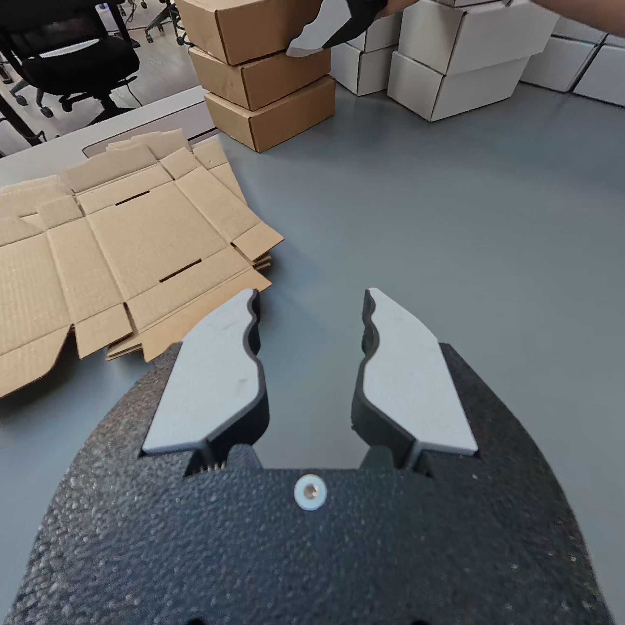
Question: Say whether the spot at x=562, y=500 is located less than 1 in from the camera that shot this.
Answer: No

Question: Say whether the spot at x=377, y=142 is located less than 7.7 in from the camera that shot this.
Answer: No

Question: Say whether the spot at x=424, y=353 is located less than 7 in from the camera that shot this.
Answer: Yes

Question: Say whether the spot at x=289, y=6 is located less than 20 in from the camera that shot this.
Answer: Yes

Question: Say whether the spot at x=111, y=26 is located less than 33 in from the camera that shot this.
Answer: No

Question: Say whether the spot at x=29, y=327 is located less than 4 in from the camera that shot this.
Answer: No

